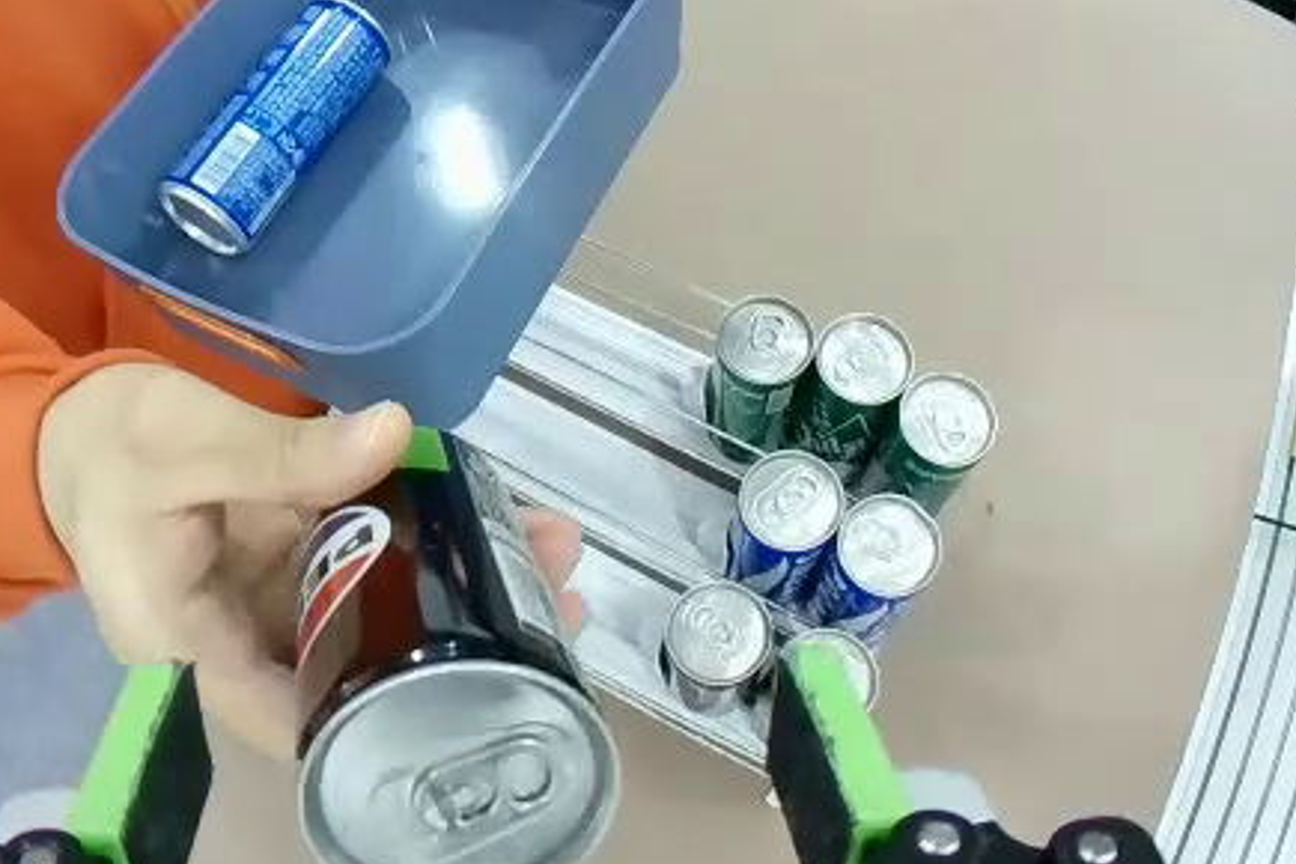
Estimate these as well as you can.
Question: The length of the blue can seen at 311,78 is what?
Answer: about 138 millimetres

Question: From this photo, how wide is the blue can seen at 311,78?
Answer: about 49 millimetres

